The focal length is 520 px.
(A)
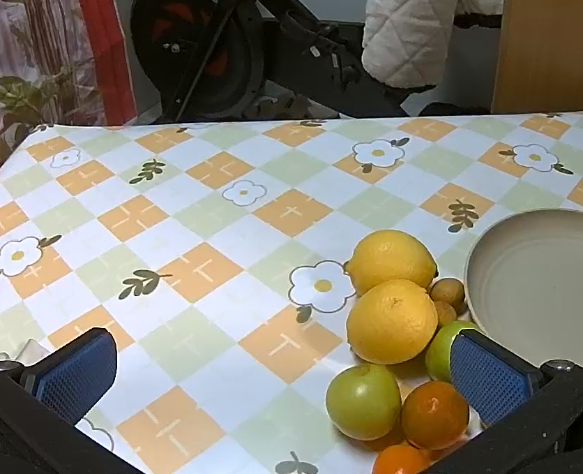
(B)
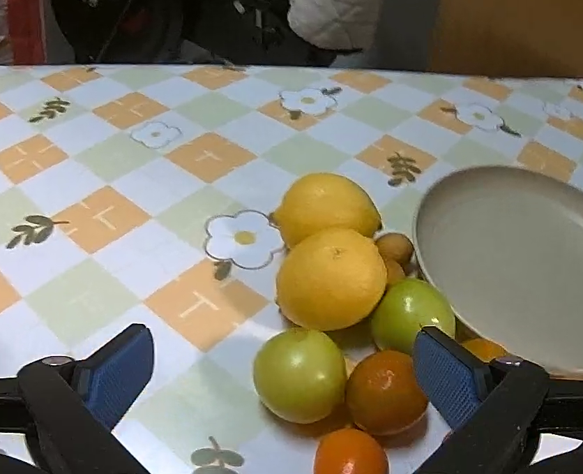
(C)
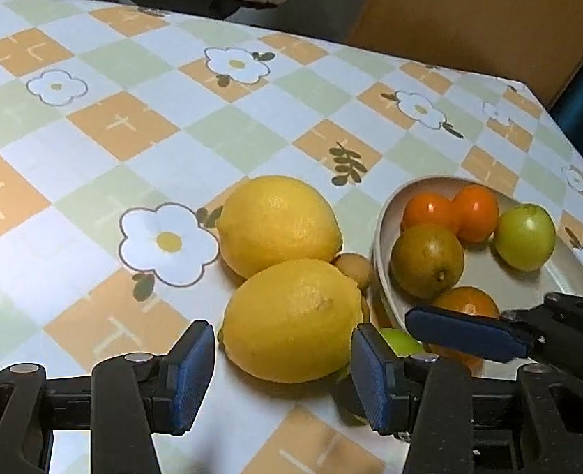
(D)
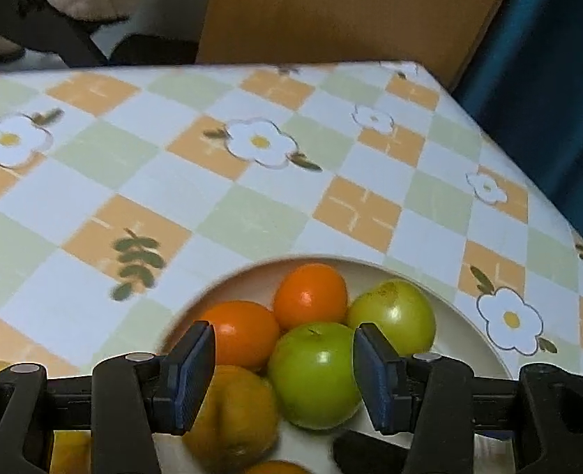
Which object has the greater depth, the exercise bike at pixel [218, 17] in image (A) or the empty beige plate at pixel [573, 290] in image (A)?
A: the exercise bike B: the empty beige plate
A: the exercise bike
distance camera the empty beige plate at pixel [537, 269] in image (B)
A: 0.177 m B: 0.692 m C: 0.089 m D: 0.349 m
D: 0.349 m
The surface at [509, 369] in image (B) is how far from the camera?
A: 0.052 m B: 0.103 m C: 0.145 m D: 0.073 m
B: 0.103 m
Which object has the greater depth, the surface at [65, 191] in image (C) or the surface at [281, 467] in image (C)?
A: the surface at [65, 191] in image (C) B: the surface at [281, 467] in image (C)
A: the surface at [65, 191] in image (C)
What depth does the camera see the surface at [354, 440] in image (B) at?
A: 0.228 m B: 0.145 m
A: 0.228 m
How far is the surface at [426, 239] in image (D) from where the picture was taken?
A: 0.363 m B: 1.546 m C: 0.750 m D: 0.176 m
A: 0.363 m
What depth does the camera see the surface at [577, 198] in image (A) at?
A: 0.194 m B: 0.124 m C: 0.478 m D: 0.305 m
C: 0.478 m
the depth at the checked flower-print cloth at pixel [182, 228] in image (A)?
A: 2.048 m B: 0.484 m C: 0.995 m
B: 0.484 m
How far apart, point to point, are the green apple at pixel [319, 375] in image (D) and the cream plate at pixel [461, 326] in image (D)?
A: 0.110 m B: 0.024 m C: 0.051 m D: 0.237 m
A: 0.110 m
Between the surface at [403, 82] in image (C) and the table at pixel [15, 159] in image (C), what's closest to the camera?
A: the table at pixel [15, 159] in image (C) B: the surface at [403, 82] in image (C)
A: the table at pixel [15, 159] in image (C)
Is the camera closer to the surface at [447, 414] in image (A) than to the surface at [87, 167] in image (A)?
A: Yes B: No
A: Yes
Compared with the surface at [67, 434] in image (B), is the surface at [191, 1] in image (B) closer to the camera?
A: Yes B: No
B: No
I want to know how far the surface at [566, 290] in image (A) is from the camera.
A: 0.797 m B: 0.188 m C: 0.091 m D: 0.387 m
D: 0.387 m
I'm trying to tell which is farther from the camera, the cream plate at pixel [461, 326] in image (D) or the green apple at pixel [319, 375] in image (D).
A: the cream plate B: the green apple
A: the cream plate
